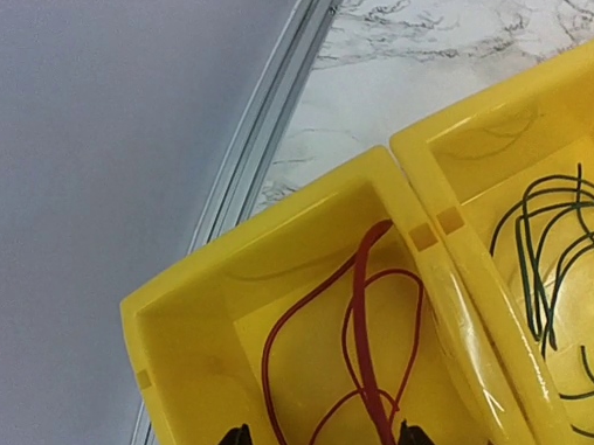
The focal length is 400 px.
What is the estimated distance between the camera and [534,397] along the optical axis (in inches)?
3.45

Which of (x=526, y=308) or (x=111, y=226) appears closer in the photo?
(x=526, y=308)

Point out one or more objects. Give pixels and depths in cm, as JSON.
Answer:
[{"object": "yellow bin", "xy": [454, 280], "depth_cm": 10.6}]

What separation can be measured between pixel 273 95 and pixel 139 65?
0.11 meters

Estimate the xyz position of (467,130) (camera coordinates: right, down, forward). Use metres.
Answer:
(0.056, -0.031, 0.120)

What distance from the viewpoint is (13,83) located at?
146mm

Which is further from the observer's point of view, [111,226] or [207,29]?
[207,29]

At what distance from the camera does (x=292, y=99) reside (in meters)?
0.27

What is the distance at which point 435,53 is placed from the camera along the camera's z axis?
0.21 meters

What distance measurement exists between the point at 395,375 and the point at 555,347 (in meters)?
0.08

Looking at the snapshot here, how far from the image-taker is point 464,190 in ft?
0.55

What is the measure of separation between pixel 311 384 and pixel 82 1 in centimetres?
23.0

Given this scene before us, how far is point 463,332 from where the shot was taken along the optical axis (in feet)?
0.33

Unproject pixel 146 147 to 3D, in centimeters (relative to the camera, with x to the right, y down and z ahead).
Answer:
(-9.5, -4.8, 23.6)

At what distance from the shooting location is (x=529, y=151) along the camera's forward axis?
15.4cm

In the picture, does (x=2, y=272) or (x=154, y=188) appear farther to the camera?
(x=154, y=188)

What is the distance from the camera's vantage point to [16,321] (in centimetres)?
17.3

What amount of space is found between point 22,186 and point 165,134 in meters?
0.10
